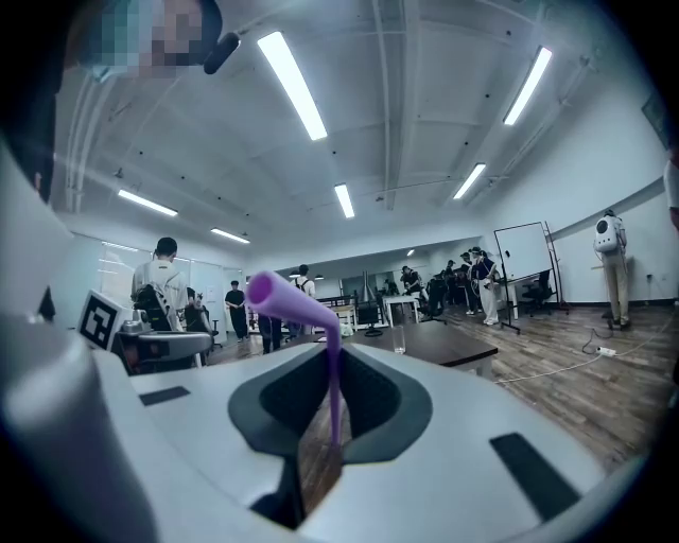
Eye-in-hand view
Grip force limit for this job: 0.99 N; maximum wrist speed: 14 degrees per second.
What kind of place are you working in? You are in a large indoor room with white walls, a wood-look floor and long ceiling lights.
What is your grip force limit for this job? The grip force limit for this job is 0.99 N.
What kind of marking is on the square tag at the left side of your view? A black and white square code pattern
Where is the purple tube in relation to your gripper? Between the gripper's dark jaws
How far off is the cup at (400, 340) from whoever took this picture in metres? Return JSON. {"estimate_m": 0.76}
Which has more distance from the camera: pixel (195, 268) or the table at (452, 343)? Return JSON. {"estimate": "pixel (195, 268)"}
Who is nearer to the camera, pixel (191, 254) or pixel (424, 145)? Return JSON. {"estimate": "pixel (424, 145)"}
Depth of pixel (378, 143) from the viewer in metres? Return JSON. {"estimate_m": 2.45}
